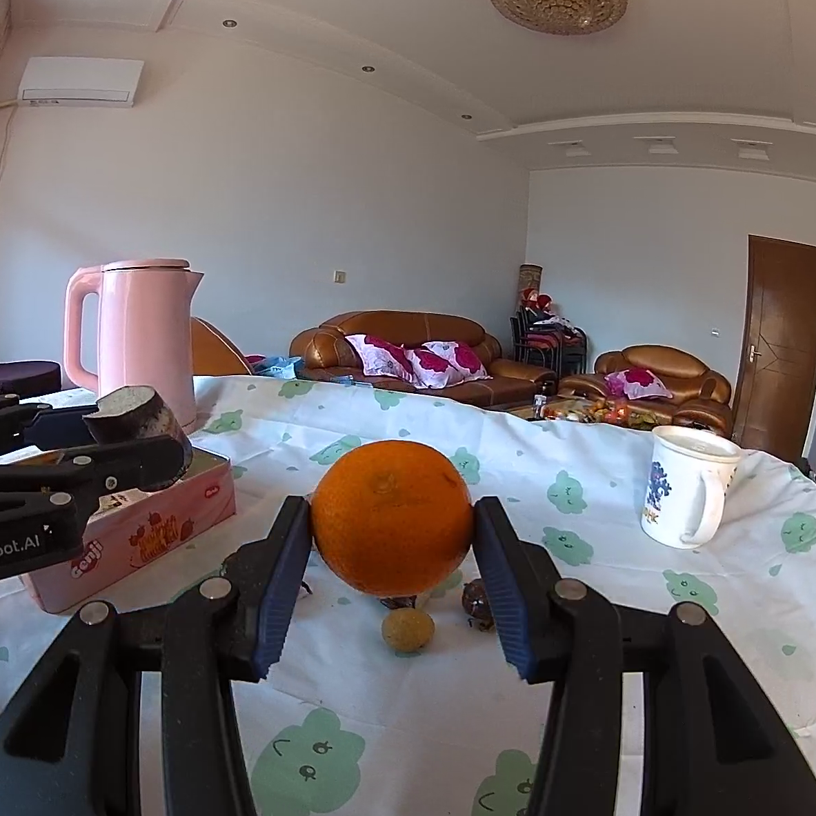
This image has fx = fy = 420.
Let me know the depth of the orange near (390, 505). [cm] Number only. 10.4
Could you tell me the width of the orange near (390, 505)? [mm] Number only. 43
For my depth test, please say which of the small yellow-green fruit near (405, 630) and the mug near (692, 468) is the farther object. mug
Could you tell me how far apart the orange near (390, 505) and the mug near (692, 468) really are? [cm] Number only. 32.0
